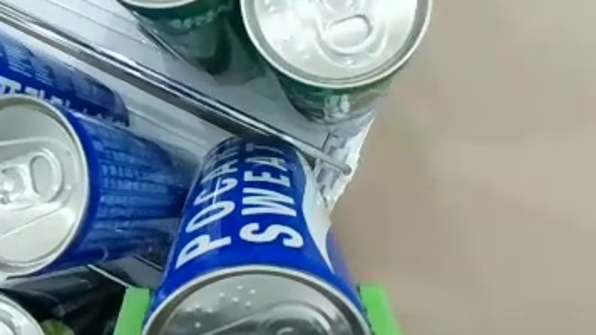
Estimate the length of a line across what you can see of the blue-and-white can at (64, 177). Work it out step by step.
True size ~ 4.6 cm
Edges: (33, 271), (85, 117)
Size in pixels = sqrt((85 - 33)**2 + (271 - 117)**2) = 163 px
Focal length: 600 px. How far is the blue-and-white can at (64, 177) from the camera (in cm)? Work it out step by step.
Depth = focal length * true size / size in pixels = 600 * 4.6 / 163 = 16.9 cm
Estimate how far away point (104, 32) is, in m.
0.309
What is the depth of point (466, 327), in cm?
28.3
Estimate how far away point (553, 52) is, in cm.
29.3
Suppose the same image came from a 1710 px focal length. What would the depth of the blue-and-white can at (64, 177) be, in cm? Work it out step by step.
Depth = focal length * true size / size in pixels = 1710 * 4.6 / 163 = 48.3 cm
